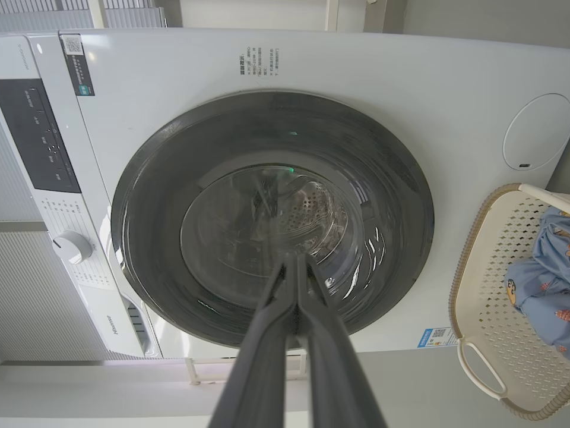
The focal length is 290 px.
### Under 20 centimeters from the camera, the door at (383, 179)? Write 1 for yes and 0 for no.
0

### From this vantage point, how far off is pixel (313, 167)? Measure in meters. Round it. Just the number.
0.41

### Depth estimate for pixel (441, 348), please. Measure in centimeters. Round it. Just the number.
78

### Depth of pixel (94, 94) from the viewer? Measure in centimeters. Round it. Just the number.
35

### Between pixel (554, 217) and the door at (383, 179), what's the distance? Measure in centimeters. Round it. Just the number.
23

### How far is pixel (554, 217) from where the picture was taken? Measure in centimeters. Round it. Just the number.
37

